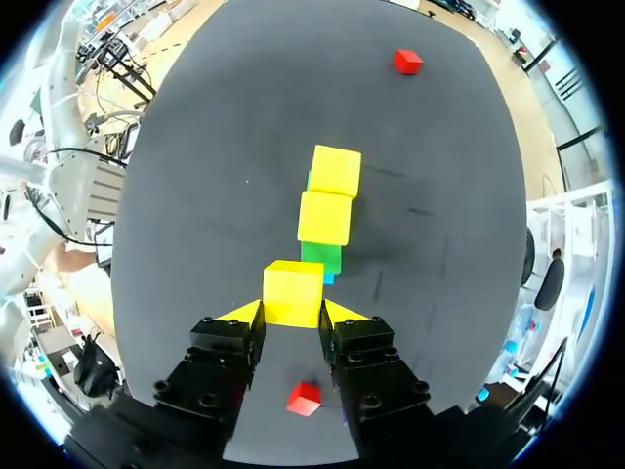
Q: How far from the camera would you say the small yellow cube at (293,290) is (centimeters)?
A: 9.6 centimeters
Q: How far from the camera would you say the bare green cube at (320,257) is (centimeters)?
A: 14.9 centimeters
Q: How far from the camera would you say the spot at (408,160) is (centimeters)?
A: 20.8 centimeters
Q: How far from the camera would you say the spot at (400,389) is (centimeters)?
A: 4.2 centimeters
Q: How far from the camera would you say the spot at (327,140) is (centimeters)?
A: 21.6 centimeters
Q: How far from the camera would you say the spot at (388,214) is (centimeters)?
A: 20.6 centimeters
